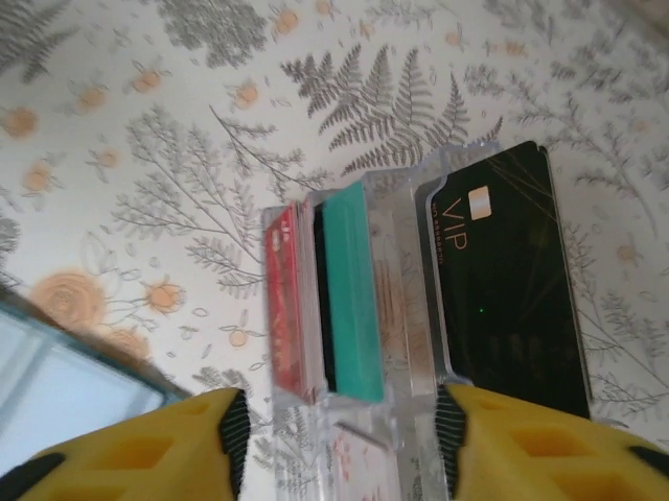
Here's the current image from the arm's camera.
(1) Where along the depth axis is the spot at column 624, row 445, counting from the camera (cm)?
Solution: 6.2 centimetres.
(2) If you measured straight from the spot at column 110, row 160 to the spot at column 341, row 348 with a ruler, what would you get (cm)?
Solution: 18.2 centimetres.
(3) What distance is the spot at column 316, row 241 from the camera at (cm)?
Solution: 18.4 centimetres.
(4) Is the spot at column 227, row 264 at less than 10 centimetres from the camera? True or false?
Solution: False.
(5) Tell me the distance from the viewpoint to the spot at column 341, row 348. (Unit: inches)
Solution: 6.6 inches.
